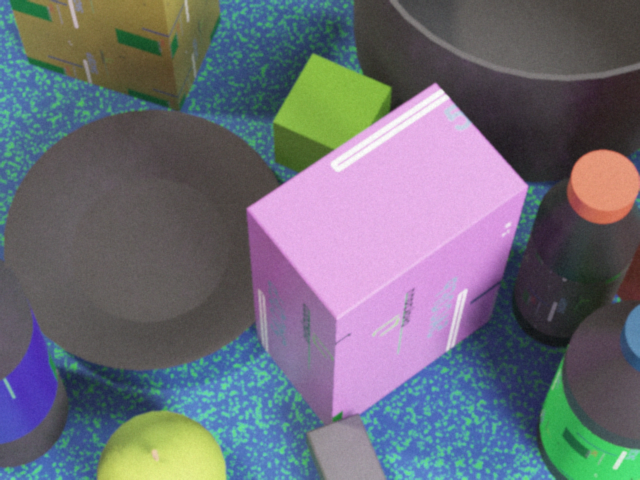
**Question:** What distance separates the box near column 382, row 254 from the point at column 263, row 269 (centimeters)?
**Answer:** Roughly 7.2 centimeters

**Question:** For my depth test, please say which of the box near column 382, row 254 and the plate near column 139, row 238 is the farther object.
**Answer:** The plate

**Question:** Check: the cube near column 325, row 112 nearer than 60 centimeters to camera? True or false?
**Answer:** False

